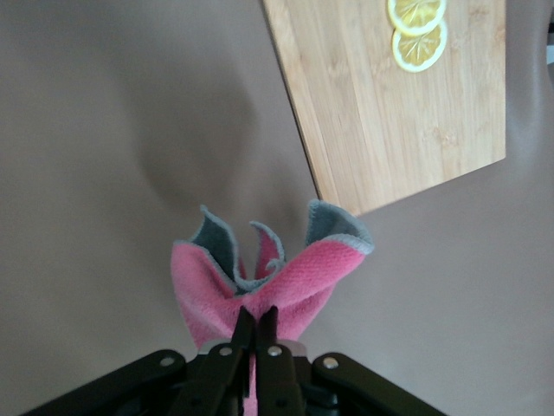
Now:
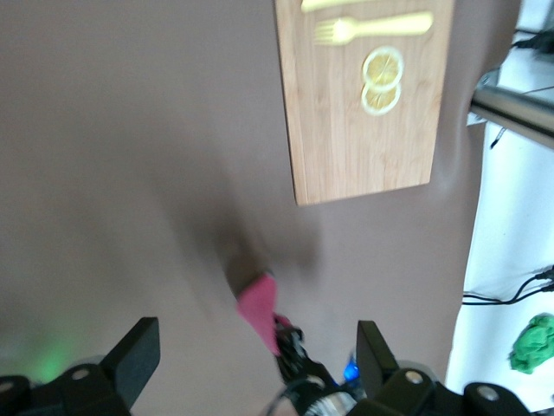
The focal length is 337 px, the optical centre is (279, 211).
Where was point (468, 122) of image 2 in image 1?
[548, 58]
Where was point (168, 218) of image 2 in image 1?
[156, 276]
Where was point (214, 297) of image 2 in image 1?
hidden
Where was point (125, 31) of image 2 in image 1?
[33, 13]
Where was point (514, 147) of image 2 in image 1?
out of view
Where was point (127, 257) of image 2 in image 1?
[113, 340]
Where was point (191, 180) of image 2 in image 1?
[177, 217]
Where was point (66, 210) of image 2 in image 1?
[12, 291]
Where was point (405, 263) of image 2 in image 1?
[488, 274]
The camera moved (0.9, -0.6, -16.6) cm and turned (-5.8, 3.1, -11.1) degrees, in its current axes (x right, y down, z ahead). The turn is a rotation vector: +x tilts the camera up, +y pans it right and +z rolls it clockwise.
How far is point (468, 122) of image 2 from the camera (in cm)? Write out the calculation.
In image 1: (548, 58)
Lens distortion: small
Corrected for the turn = (548, 58) rotated by (5.8, -3.1, 11.1) degrees = (557, 77)
Parallax in x = 557 - 468 = 89 px
Pixels from centre = 557 - 279 = 278 px
Depth = (focal length * move right - pixels from centre * move ahead) / parallax = (337 * 0.9 - 278 * (-16.6)) / 89 = (303.3 - (-4614.8)) / 89 = 4918.1 / 89 = 55.3 cm
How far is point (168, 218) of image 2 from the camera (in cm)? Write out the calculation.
In image 1: (156, 276)
Lens distortion: small
Corrected for the turn = (156, 276) rotated by (5.8, -3.1, 11.1) degrees = (129, 216)
Parallax in x = 129 - 168 = -39 px
Pixels from centre = 129 - 279 = -150 px
Depth = (focal length * move right - pixels from centre * move ahead) / parallax = (337 * 0.9 - (-150) * (-16.6)) / (-39) = (303.3 - 2490) / (-39) = -2186.7 / (-39) = 56.1 cm
